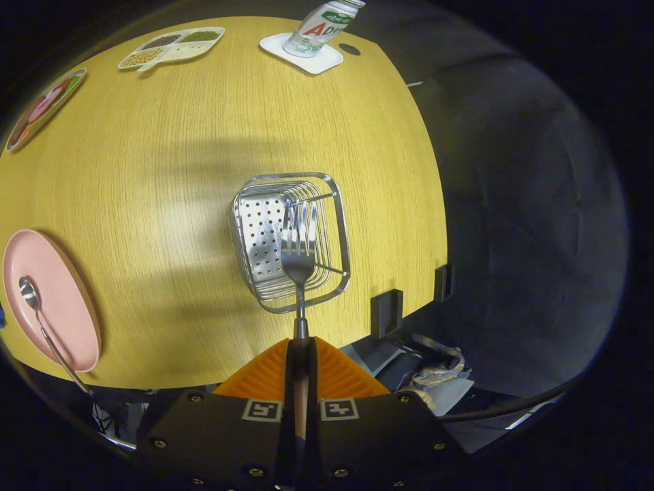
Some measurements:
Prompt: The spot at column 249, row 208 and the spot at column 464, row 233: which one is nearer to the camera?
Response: Measured from the camera, the closer of the spot at column 249, row 208 and the spot at column 464, row 233 is the spot at column 249, row 208.

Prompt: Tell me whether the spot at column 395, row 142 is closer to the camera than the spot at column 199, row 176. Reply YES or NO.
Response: NO

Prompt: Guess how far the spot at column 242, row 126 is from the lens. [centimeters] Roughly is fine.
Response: The camera is separated from the spot at column 242, row 126 by 22 cm.

